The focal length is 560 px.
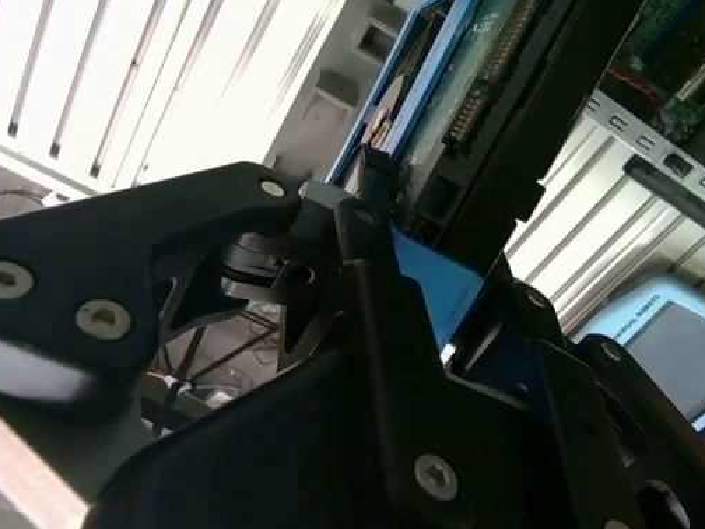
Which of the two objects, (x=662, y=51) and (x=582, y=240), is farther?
(x=582, y=240)

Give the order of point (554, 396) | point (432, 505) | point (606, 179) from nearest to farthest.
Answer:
point (432, 505), point (554, 396), point (606, 179)

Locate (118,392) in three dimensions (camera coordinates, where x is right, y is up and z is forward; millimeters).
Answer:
(-27, -15, 67)

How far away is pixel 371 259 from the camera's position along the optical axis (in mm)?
102

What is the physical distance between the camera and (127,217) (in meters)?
0.087

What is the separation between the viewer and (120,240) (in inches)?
3.25

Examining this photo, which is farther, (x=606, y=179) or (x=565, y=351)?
(x=606, y=179)

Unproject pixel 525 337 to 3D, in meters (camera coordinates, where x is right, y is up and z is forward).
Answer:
(0.034, -0.014, 0.108)

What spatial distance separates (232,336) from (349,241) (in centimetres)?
174.0

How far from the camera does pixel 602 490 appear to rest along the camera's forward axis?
2.94 inches

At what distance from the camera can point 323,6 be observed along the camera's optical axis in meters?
0.452

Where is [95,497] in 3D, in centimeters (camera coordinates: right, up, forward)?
(-2.7, -2.5, 6.1)

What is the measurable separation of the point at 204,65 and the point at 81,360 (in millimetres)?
473

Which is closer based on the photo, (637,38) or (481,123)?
(481,123)

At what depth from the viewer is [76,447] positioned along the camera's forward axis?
65 millimetres

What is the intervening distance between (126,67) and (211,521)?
515mm

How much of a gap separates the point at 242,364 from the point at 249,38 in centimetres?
150.5

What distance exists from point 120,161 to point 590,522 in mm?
560

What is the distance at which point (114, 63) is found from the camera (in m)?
0.493

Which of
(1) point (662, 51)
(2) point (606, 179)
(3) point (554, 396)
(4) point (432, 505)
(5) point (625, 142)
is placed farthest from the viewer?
(2) point (606, 179)

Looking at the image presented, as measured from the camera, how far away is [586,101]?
119 millimetres

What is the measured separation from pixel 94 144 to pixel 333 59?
0.249m

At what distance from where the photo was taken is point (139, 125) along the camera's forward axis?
1.724ft
